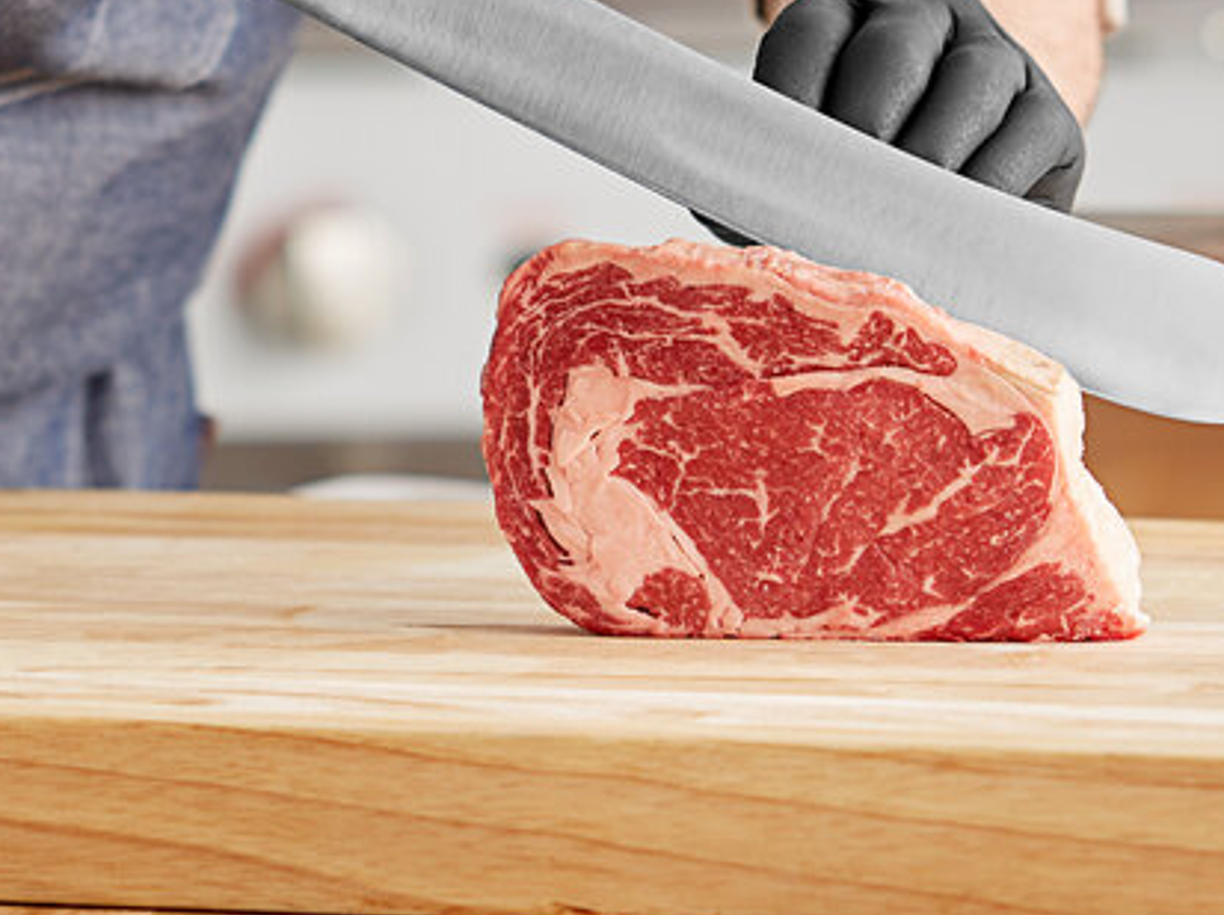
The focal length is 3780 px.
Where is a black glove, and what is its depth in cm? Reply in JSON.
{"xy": [926, 81], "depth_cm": 97.4}
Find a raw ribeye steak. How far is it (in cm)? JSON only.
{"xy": [792, 454], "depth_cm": 89.9}
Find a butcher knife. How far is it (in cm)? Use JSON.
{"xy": [712, 128], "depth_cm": 93.6}
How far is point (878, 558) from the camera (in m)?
0.899
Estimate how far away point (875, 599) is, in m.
0.902
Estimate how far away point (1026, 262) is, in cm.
93.7
